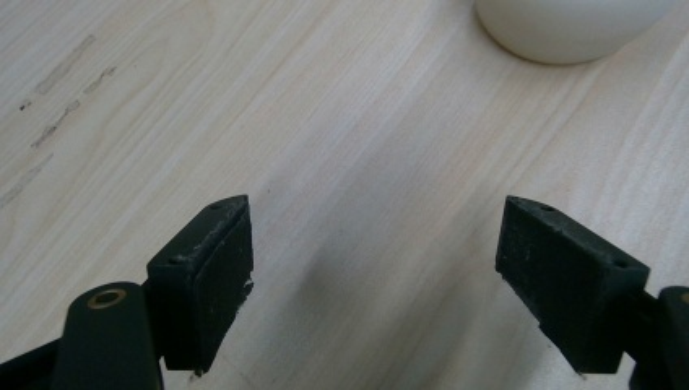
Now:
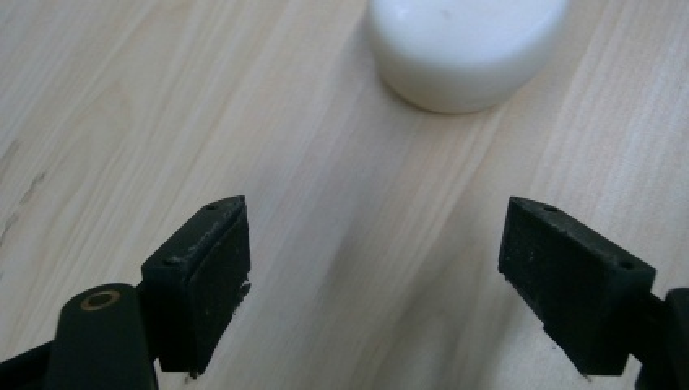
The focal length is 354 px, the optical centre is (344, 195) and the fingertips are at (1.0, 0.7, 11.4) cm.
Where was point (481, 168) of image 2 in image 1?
[562, 133]
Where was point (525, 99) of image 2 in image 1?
[629, 56]
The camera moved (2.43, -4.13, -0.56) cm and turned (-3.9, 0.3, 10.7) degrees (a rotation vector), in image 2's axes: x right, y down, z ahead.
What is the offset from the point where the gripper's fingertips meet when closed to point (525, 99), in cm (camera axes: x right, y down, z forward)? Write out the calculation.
In image 1: (629, 56)
Lens distortion: small
Without the rotation = (629, 56) rotated by (3.9, -0.3, -10.7) degrees = (602, -25)
Shift in y = -25 - 99 = -124 px
Pixels from centre = -25 - 195 = -220 px
Depth = (focal length * move down - pixels from centre * move ahead) / shift = (354 * (-4.13) - (-220) * (-0.56)) / (-124) = (-1462.02 - 123.2) / (-124) = -1585.22 / (-124) = 12.8 cm
Right of the camera = (x - centre x) * depth / focal length = (525 - 344) * 12.8 / 354 = 6.5 cm
Down from the camera = (y - centre y) * depth / focal length = (99 - 195) * 12.8 / 354 = -3.5 cm
Offset = (right, down, depth) - fingertips = (6.5, -3.5, 12.8) - (1.0, 0.7, 11.4) = (5.5, -4.2, 1.4) cm
Would the fingertips close on that exact spot? no
